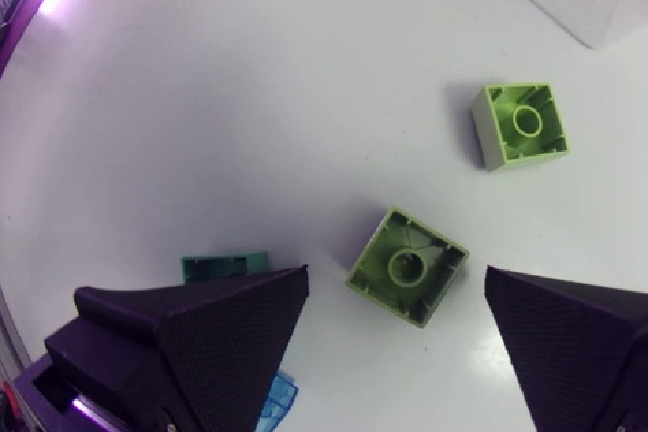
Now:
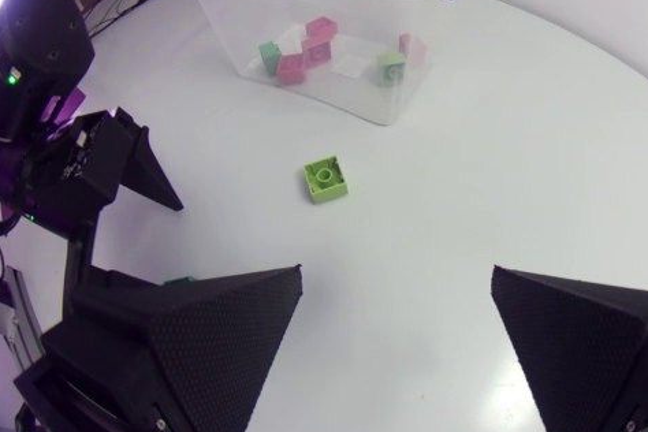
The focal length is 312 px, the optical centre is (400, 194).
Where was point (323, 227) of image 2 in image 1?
[493, 224]
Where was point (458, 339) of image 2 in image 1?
hidden
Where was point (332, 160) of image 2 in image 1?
[542, 92]
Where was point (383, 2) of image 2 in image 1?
out of view
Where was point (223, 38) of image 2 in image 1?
out of view
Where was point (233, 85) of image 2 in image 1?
out of view
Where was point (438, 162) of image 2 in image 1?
out of view
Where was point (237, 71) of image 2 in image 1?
out of view
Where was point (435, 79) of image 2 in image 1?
[634, 5]
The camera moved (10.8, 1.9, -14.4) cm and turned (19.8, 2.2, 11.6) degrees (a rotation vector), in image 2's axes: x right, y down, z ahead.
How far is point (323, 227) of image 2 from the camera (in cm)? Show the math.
In image 1: (493, 224)
Lens distortion: small
Corrected for the turn = (493, 224) rotated by (-19.8, -2.2, -11.6) degrees = (504, 319)
Shift in x = 504 - 323 = 181 px
Pixels from centre = 504 - 400 = 104 px
Depth = (focal length × move right - pixels from centre × move ahead) / shift = (312 × 10.8 - 104 × (-14.4)) / 181 = (3369.6 - (-1497.6)) / 181 = 4867.2 / 181 = 26.9 cm
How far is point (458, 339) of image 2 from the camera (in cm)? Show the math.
In image 1: hidden, so can't triangulate
Estimated depth ≈ 22.6 cm
